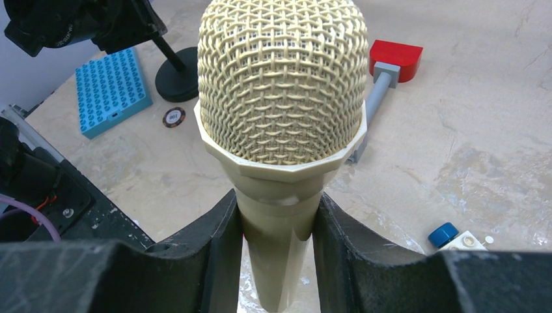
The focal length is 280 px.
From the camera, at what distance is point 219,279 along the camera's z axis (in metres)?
0.077

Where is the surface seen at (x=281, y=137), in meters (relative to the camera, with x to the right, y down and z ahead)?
(0.000, -0.006, 0.071)

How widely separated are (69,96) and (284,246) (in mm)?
645

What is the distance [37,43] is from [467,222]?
17.66 inches

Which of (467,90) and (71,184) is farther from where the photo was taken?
(71,184)

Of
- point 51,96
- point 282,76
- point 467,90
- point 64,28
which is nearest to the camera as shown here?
point 282,76

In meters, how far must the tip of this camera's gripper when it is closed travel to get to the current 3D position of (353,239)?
0.072

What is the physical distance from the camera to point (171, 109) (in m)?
0.468

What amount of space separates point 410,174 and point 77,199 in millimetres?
461

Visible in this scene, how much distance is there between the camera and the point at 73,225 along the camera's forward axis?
40.0 cm

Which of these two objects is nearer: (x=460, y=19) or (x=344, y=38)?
(x=344, y=38)

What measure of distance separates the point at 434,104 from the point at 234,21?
0.358 m

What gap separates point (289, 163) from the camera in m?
0.074

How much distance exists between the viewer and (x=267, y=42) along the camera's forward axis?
6.3 centimetres

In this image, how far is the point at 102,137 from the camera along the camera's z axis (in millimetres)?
482

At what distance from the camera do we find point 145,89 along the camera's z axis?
1.622ft

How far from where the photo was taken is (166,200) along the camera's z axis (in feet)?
1.271

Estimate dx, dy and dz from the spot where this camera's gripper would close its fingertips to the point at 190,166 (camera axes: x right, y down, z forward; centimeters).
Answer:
(-12.8, -1.7, 25.6)

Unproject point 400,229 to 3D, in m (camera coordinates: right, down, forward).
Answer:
(0.125, 0.072, 0.297)

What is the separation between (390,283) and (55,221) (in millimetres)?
503

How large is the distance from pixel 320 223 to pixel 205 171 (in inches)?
12.14

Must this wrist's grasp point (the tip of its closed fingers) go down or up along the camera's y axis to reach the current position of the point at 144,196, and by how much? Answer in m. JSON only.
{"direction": "down", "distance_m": 0.025}

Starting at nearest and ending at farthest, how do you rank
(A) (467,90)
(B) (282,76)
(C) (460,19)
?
(B) (282,76), (A) (467,90), (C) (460,19)

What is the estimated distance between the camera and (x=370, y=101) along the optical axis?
13.93 inches

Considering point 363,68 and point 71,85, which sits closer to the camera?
point 363,68

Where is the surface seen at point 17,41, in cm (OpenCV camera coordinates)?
(-24.1, -10.8, 25.5)

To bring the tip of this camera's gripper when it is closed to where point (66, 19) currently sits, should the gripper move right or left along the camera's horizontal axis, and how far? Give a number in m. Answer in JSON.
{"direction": "left", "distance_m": 0.190}
